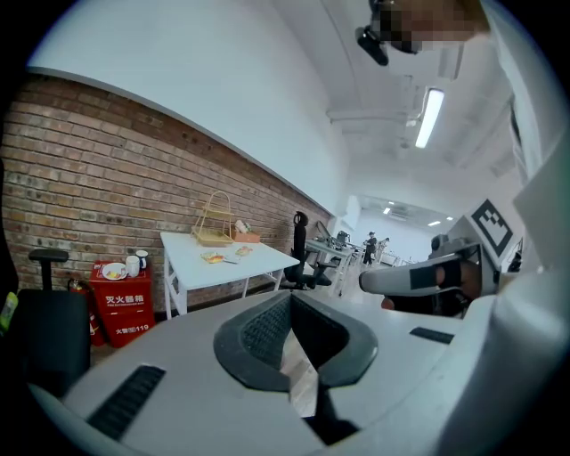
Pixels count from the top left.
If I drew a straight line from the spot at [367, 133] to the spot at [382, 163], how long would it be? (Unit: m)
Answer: My estimate is 0.94 m.
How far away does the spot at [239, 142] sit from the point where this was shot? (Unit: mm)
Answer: 821 mm, roughly.
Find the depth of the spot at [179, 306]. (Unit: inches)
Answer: Close to 18 in.
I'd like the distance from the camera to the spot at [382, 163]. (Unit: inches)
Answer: Looks like 104 in.
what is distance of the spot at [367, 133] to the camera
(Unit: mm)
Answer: The camera is 2095 mm from the spot at [367, 133].
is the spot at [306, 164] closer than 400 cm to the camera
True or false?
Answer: True
